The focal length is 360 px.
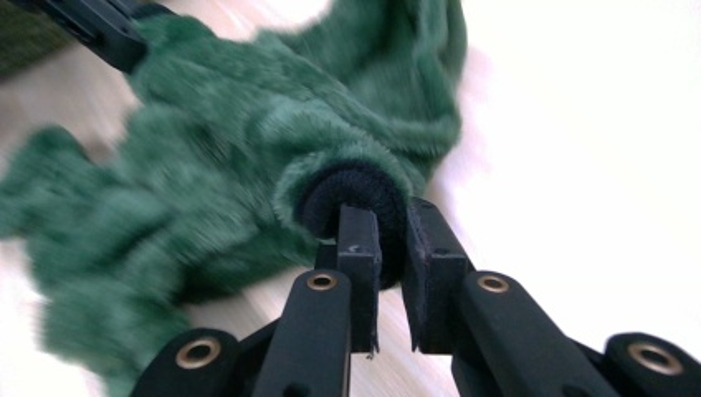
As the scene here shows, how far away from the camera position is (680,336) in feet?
0.44

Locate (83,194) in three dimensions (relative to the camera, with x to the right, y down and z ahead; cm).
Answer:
(-12.5, -0.2, 16.8)

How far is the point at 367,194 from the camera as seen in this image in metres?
0.10

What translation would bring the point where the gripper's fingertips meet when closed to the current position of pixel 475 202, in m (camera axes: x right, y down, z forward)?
(0.051, -0.007, 0.059)

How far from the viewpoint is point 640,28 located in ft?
0.69

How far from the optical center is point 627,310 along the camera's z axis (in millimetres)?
140

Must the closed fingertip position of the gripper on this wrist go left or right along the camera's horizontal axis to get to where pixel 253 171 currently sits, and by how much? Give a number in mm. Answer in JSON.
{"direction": "left", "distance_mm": 45}

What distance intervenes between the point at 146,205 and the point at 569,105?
0.708ft

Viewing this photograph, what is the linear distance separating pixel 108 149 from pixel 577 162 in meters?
0.27

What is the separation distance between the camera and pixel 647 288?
0.14m

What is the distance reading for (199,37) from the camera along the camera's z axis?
155 millimetres

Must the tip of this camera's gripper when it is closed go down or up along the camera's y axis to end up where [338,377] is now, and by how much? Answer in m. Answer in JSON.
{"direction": "down", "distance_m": 0.016}

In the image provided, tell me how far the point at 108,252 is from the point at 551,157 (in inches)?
8.14

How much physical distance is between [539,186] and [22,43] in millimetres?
363

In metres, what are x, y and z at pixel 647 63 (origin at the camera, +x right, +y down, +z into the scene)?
(0.165, -0.075, 0.197)

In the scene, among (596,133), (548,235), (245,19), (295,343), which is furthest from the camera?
(245,19)

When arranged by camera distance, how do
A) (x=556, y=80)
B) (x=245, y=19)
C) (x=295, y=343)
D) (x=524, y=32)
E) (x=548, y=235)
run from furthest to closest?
1. (x=245, y=19)
2. (x=524, y=32)
3. (x=556, y=80)
4. (x=548, y=235)
5. (x=295, y=343)

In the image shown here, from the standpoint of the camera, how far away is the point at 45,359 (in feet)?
0.54

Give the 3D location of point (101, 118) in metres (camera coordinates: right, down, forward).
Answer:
(-0.169, -0.056, 0.243)

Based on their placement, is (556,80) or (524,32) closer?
(556,80)

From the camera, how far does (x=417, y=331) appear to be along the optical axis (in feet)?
0.26

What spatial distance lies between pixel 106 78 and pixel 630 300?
34.2 cm

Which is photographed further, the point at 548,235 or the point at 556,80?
the point at 556,80

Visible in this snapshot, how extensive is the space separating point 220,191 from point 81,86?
20.2 cm

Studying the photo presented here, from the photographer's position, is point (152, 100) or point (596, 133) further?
point (596, 133)

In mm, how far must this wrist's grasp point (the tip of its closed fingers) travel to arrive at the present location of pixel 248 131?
55

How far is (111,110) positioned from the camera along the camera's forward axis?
24.5 cm
